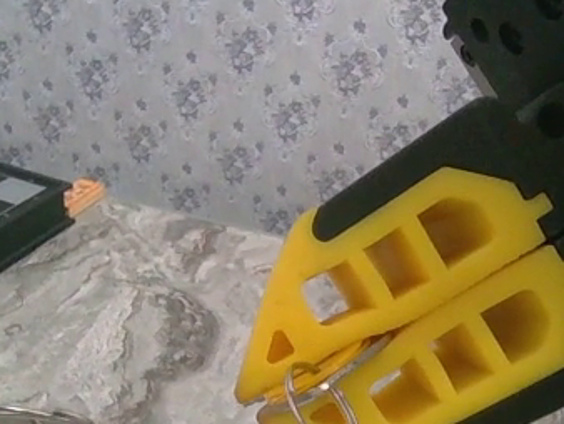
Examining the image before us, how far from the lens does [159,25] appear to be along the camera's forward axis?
0.727 metres

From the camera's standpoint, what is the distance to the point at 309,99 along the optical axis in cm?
71.2

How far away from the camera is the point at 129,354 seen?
511 mm

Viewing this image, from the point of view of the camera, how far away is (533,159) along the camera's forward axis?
106 mm

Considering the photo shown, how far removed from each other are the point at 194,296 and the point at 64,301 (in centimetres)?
10.9

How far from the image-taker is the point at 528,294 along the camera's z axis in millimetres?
107

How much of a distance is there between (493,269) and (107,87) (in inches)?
28.45

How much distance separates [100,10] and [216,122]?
166 millimetres

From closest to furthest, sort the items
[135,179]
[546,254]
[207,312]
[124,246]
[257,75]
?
[546,254]
[207,312]
[124,246]
[257,75]
[135,179]

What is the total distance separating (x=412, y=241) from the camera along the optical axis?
0.110 m

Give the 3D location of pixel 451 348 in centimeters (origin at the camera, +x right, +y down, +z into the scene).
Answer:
(3.1, 2.5, 11.5)

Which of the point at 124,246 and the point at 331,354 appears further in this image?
the point at 124,246

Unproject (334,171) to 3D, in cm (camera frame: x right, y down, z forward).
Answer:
(5.9, -4.4, 73.8)

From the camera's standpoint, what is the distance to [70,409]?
1.492 feet

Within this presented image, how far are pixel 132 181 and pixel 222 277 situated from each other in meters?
0.257

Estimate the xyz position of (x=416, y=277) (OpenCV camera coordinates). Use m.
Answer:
(0.023, 0.011, 0.112)

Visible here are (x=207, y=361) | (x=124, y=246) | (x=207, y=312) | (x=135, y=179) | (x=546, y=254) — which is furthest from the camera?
(x=135, y=179)

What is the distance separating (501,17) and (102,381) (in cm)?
43.0

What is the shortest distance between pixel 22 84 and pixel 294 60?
1.092 ft

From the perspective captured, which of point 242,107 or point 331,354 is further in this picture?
point 242,107

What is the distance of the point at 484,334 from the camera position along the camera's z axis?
10.9cm

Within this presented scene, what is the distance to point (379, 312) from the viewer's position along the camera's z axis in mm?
112

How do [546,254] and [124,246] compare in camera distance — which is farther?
[124,246]
